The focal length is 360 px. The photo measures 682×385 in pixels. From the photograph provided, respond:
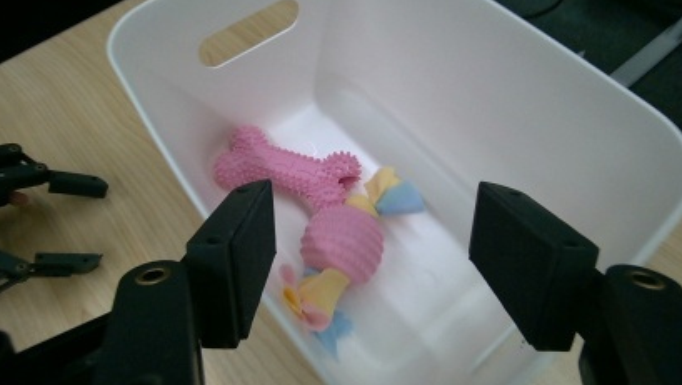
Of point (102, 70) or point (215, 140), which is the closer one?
point (215, 140)

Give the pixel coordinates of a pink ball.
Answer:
(342,244)

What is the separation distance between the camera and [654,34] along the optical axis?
125.4cm

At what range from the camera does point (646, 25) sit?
50.19 inches

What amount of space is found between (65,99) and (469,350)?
1.457 feet

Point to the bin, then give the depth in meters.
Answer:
(642, 162), 0.168 meters

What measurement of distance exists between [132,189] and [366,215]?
8.41 inches

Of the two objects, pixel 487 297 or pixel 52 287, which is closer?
pixel 487 297

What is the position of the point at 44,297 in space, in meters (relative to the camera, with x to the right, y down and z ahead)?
(-0.232, 0.082, 0.283)

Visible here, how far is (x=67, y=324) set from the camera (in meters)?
0.27

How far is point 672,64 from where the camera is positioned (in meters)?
1.19

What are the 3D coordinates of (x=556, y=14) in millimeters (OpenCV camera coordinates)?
(794, -659, 1322)

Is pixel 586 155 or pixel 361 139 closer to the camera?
pixel 586 155

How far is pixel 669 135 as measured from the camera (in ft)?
0.51

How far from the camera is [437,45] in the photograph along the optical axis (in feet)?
0.80

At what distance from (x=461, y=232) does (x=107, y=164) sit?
32.0cm

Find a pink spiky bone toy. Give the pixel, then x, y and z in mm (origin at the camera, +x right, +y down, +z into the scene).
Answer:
[279, 167], at (-49, -20, 289)

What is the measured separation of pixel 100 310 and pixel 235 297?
26.9 centimetres

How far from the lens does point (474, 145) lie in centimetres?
26.6

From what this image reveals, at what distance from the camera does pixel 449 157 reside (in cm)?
29.7
